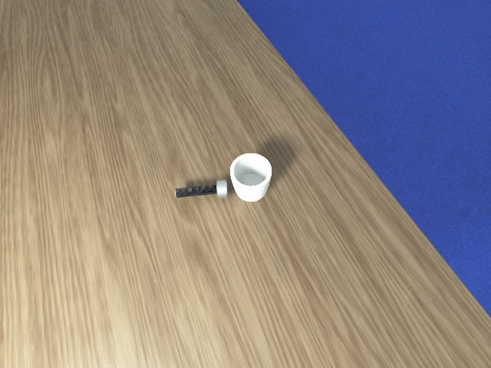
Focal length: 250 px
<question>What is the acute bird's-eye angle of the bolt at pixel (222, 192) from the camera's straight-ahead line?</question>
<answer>Around 88 deg.</answer>
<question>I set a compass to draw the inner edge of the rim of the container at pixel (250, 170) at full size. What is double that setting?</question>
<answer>Around 39 mm.</answer>
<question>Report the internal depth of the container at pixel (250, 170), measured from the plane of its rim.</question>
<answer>Around 36 mm.</answer>
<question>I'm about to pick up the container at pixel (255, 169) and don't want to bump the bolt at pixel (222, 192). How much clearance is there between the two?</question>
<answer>Around 7 mm.</answer>
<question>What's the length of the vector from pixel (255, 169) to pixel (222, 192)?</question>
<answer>Around 51 mm.</answer>
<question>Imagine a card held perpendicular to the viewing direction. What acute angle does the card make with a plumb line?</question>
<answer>Around 63 deg.</answer>
